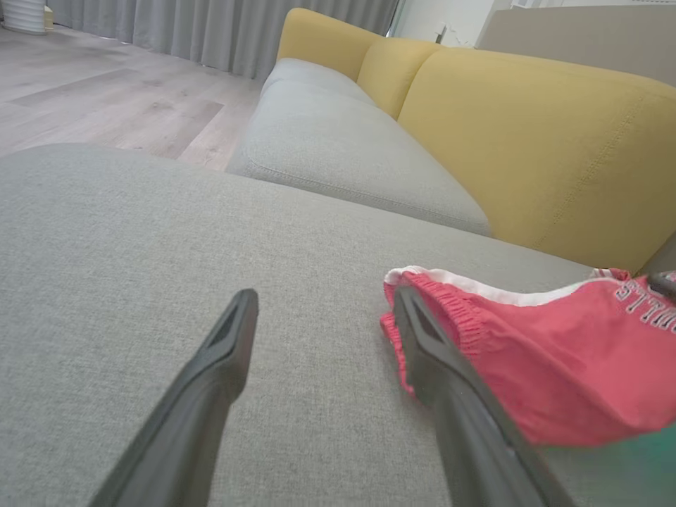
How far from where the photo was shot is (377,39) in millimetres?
2545

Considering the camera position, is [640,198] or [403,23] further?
[403,23]

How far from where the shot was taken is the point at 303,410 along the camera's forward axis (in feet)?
0.627

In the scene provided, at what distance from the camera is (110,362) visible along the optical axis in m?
0.178

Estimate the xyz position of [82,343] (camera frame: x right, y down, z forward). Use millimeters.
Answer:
(-143, 50, 182)

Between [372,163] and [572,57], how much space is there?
901 mm

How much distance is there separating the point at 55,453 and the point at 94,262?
133mm

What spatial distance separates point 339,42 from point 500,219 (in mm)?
2309

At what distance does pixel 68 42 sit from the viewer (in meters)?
2.468

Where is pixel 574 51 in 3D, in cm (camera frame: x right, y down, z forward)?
(75.6, -64.7, 112.3)

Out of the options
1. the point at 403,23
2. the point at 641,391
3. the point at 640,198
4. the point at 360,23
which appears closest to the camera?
the point at 641,391

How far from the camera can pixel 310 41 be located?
254.5 cm

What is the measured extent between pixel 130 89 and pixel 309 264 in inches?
86.42

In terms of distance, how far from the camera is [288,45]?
256.3 centimetres

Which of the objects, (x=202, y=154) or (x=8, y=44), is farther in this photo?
(x=8, y=44)

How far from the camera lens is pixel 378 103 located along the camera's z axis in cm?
190.6

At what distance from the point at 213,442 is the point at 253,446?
0.400ft

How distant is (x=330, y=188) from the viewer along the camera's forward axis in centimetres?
63.2

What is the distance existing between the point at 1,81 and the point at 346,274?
2.068m

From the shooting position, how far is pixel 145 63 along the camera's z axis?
2.590 m

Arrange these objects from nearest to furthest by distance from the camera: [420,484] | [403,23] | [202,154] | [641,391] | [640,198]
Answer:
1. [420,484]
2. [641,391]
3. [640,198]
4. [202,154]
5. [403,23]

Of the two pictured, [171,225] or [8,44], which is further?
[8,44]

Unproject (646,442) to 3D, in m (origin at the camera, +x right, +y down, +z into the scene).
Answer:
(0.236, 0.144, 0.253)
